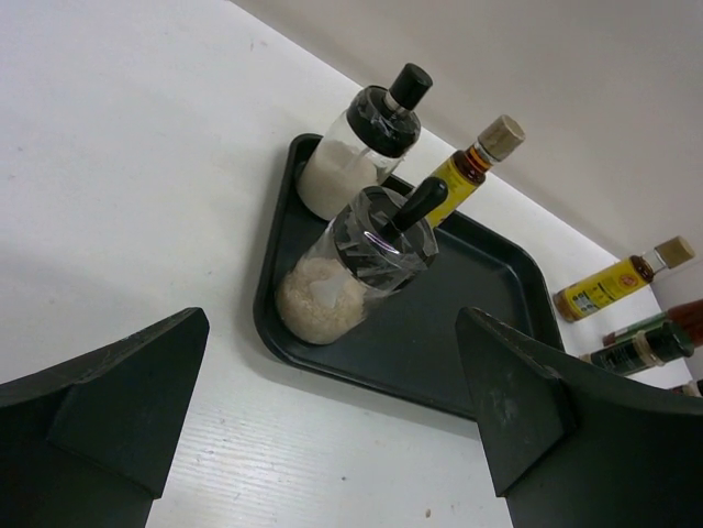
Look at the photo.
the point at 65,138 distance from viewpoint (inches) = 11.5
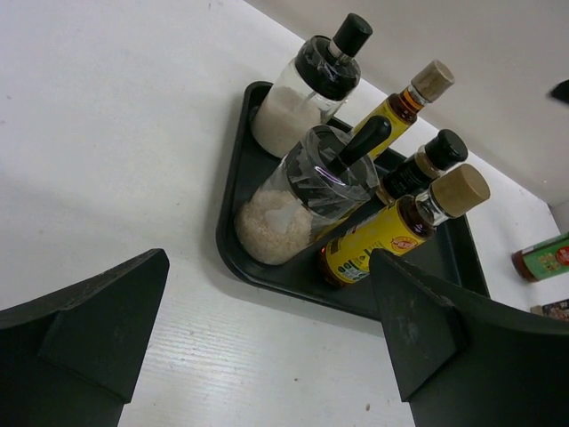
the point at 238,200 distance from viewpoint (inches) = 12.3
